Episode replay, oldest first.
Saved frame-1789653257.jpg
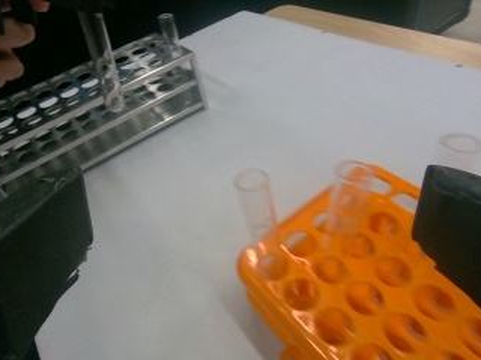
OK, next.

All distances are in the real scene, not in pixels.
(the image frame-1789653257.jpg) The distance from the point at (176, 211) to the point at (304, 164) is 12.7 centimeters.
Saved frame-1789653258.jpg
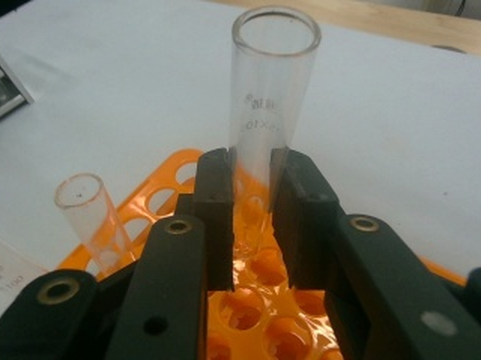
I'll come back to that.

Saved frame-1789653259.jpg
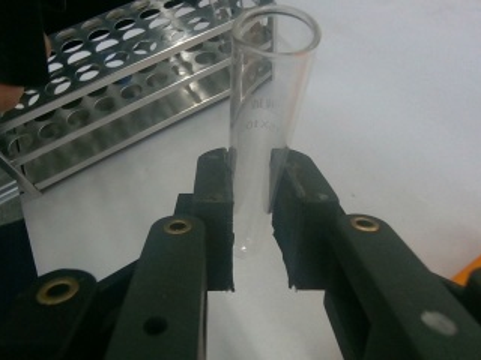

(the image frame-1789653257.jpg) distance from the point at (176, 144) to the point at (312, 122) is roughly 15.0 centimeters
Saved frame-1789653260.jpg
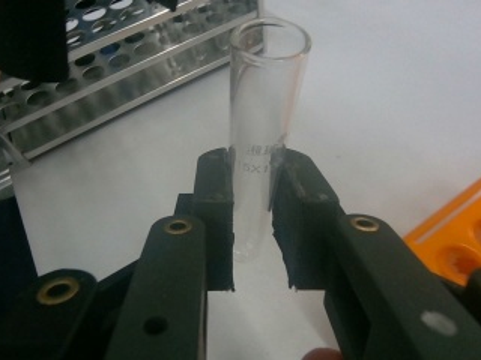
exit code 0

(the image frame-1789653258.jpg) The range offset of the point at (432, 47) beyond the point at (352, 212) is 12.8 centimeters.
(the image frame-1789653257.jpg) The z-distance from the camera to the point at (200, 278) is 24.4 centimeters.
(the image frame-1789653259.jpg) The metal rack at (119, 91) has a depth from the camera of 26.7 centimeters.
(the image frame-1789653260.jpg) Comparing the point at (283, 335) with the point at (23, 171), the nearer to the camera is the point at (283, 335).
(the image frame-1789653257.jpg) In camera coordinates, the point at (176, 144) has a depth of 36.3 centimeters.
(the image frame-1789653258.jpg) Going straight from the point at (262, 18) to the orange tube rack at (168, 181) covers 13.0 centimeters.
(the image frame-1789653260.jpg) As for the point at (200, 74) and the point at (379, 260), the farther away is the point at (200, 74).
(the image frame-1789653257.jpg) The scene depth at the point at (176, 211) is 29.5 centimeters.
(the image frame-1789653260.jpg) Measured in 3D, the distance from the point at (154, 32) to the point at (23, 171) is 15.9 centimeters.
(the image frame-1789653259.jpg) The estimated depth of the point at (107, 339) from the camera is 5.9 centimeters.
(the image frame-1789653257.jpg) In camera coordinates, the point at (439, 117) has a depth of 32.7 centimeters.
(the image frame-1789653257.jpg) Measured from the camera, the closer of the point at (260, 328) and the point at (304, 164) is the point at (260, 328).
